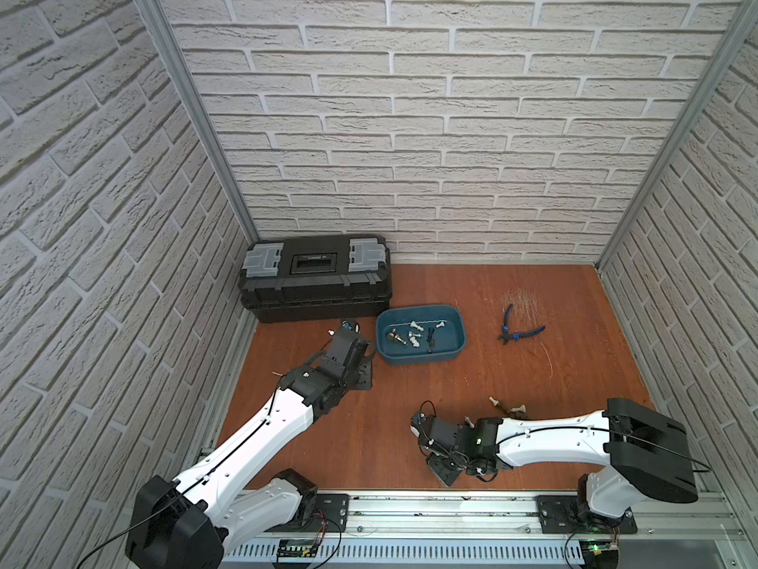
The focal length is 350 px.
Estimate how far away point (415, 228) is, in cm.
116.1
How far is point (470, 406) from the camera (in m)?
0.91
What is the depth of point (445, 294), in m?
1.15
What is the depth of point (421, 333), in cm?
103.4
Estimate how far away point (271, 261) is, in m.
0.98
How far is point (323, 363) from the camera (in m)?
0.62
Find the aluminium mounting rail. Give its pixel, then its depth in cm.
(372, 515), 76.8 cm
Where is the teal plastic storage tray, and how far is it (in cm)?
(407, 335), 102.4 cm
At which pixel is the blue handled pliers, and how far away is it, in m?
(506, 336), 1.032 m
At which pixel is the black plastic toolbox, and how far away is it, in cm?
(303, 279), 94.1 cm
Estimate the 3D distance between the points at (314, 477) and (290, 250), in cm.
59.4
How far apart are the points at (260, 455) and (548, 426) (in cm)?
40.5
